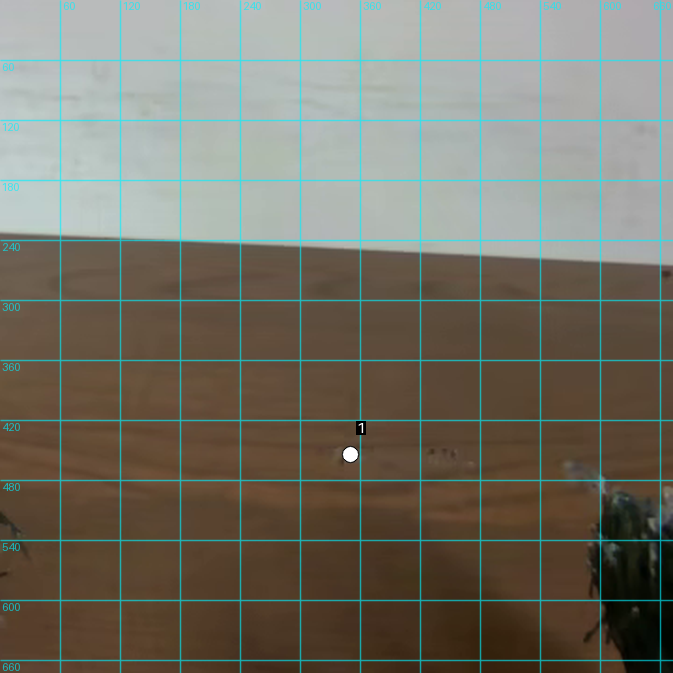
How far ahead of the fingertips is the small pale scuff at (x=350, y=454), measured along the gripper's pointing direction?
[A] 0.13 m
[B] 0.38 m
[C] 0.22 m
[C]
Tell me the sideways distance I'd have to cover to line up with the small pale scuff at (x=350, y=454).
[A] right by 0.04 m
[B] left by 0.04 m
[A]
